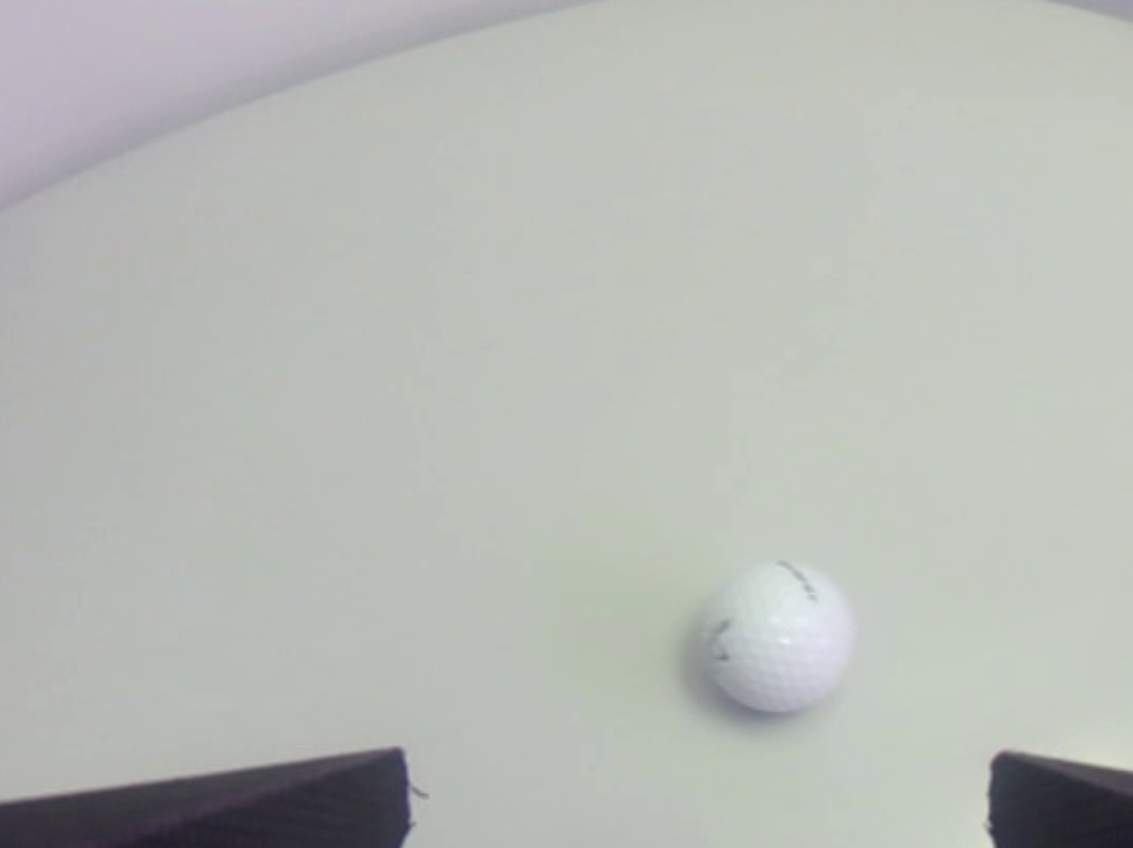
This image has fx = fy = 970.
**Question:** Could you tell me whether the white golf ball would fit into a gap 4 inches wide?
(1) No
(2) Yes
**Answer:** 2

